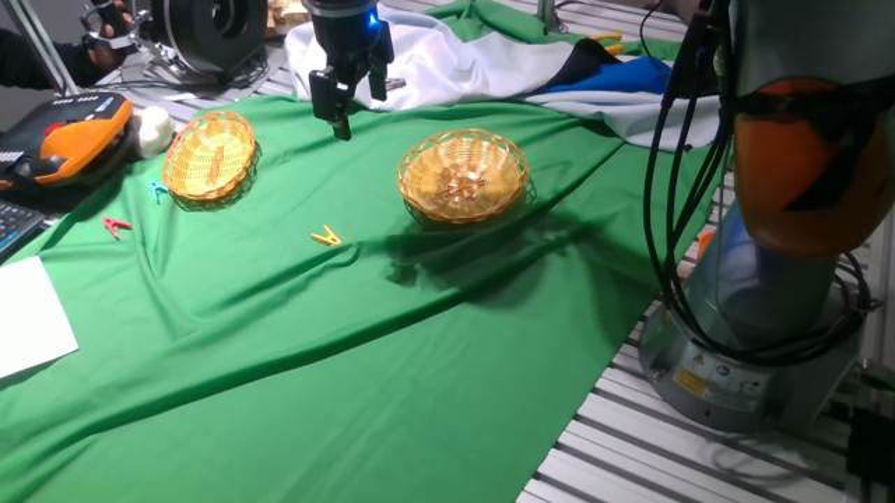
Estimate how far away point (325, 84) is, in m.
0.725
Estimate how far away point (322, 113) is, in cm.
75.7
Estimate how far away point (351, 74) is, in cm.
75.7
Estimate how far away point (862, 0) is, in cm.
43.3
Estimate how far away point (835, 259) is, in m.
0.503
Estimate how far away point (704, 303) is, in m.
0.689
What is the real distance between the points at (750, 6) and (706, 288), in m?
0.309
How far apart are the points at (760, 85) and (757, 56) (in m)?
0.022
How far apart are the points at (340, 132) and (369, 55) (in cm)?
9.8
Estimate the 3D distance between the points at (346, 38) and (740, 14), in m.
0.408
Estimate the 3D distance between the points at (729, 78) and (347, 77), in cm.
42.6
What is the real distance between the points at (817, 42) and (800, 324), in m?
0.310
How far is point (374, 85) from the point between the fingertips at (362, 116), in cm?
4.7
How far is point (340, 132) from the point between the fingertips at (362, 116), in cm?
5.9
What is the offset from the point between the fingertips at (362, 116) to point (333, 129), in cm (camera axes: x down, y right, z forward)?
2.5, -3.0, -4.5
